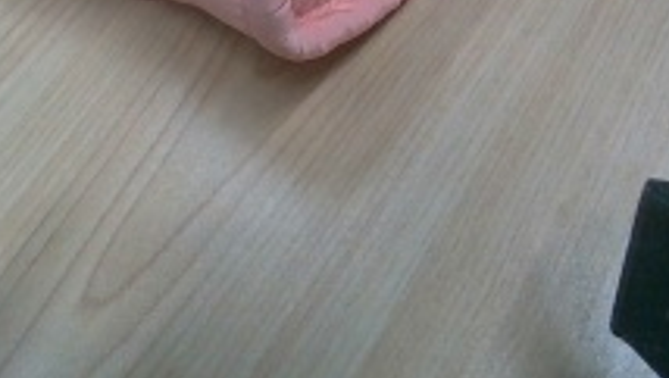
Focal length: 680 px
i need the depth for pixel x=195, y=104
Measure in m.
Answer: Maybe 0.14 m.
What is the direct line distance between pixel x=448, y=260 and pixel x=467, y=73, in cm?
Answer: My estimate is 4 cm.
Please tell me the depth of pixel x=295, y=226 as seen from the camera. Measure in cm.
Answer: Somewhere near 12 cm.
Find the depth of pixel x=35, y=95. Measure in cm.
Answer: Roughly 14 cm from the viewpoint.
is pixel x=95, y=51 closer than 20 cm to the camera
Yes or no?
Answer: yes
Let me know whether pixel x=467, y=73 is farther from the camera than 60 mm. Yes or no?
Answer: yes
